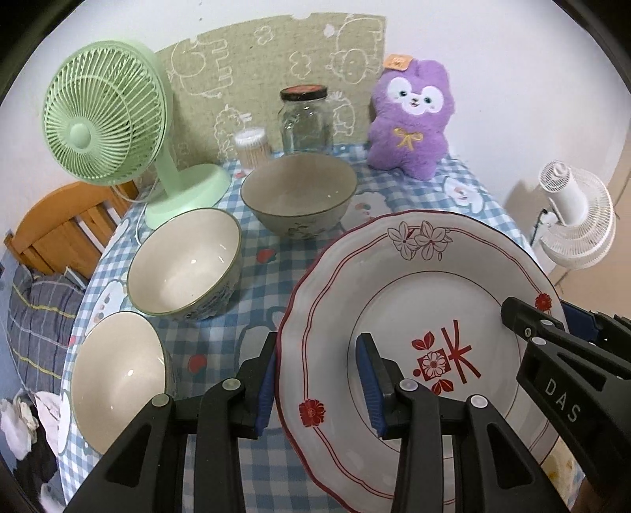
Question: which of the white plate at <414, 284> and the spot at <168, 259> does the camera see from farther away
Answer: That would be the spot at <168, 259>.

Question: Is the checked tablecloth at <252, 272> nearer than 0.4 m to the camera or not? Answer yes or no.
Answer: Yes

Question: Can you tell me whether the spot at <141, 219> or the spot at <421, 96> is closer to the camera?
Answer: the spot at <421, 96>

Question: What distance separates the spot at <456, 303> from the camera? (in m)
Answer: It's roughly 0.134 m from the lens.

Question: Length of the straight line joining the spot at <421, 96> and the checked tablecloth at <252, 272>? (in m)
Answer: approx 0.352 m

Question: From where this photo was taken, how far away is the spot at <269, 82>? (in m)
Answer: That's 0.311 m.

